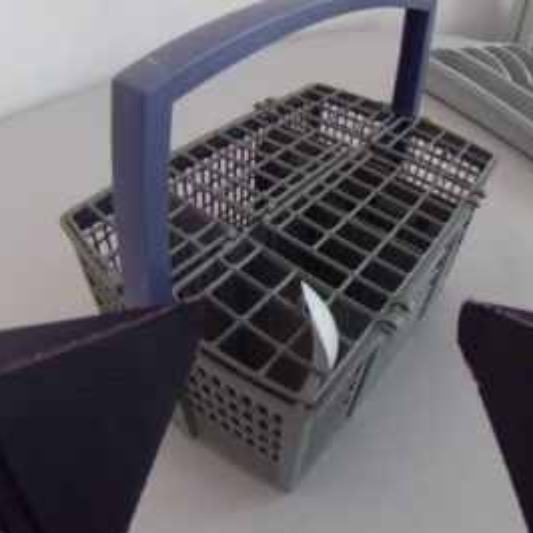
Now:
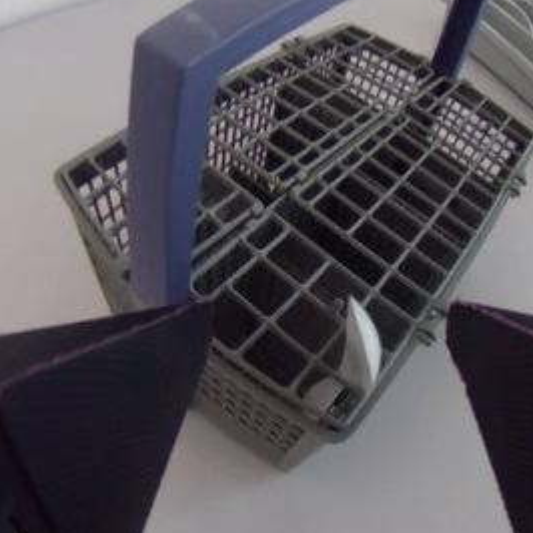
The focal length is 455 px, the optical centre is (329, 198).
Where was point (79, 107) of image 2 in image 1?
[83, 182]
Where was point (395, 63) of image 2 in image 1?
[358, 111]
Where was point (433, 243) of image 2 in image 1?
[394, 252]
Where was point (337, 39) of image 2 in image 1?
[305, 96]
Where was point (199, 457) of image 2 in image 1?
[200, 481]
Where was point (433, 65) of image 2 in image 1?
[393, 108]
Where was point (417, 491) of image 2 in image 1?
[422, 505]
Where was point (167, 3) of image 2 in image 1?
hidden
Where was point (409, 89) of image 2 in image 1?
[371, 130]
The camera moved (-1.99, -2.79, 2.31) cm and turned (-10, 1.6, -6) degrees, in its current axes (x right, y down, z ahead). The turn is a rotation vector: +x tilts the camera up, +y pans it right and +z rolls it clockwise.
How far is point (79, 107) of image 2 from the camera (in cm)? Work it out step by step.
Same point in image 1: (83, 182)
Lens distortion: too large to triangulate
Depth: about 35.3 cm
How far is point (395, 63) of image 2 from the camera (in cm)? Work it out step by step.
Same point in image 1: (358, 111)
Lens distortion: too large to triangulate
Depth: about 27.4 cm
